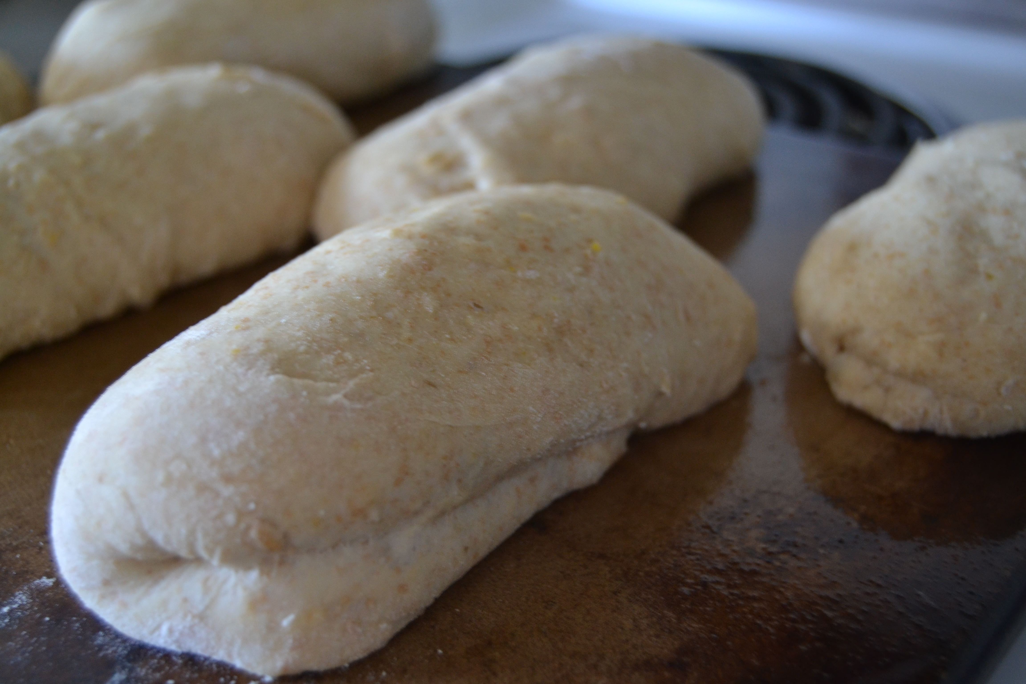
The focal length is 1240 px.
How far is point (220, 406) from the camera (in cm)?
18.7
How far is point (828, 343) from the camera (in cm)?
25.5
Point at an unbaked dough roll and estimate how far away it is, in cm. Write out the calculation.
Pixel: (386, 422)
Edge pixels: (68, 581), (709, 257)
Span in the image = sqrt((709 - 68)^2 + (581 - 257)^2) = 718 px
Real span ≈ 11.5 cm
Distance = focal length * real span / span in the image = 1240 * 11.5 / 718 = 19.9 cm
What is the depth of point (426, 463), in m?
0.194
